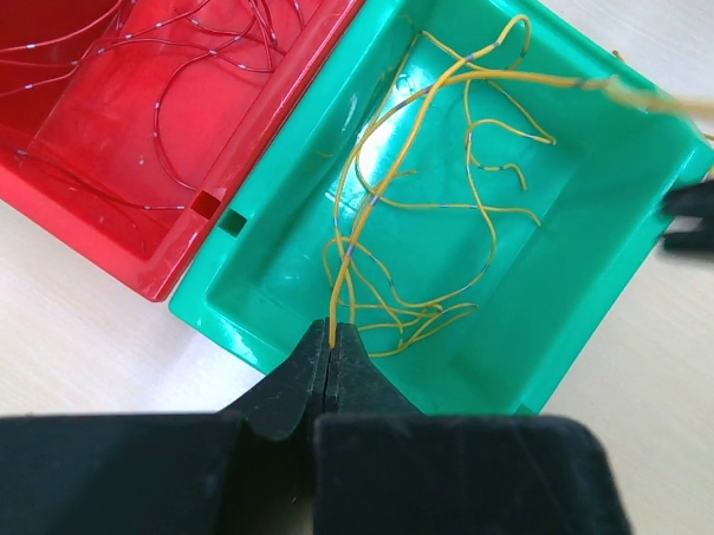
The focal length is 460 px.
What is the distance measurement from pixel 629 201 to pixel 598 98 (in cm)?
5.1

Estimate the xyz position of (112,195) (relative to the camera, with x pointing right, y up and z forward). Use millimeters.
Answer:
(-109, 32, 204)

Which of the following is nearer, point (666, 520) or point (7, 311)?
point (7, 311)

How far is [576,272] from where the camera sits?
0.165 m

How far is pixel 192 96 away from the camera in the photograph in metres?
0.209

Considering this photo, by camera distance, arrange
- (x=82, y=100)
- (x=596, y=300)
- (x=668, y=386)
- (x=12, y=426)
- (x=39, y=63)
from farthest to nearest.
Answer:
(x=668, y=386), (x=82, y=100), (x=39, y=63), (x=596, y=300), (x=12, y=426)

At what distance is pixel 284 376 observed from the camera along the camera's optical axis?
0.096 meters

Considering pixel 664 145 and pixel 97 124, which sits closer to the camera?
pixel 664 145

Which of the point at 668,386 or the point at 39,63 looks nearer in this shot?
the point at 39,63

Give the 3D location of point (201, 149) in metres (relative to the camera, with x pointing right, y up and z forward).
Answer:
(-0.071, 0.054, 0.211)

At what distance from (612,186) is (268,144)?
0.133 metres

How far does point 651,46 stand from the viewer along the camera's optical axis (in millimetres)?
221

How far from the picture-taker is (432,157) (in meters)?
0.216

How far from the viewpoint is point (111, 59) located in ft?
0.675

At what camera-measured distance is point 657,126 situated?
0.177m

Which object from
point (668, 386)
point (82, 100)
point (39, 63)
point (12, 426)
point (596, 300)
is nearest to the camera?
point (12, 426)

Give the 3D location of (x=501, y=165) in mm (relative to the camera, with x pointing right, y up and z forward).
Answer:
(67, 47, 214)

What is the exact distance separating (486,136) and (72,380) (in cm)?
22.6

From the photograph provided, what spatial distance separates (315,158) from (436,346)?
107 mm

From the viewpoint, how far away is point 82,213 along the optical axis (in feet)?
0.484

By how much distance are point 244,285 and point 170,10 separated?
12.9 cm

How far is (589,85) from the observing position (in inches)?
7.07

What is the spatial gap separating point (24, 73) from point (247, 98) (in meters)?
0.085
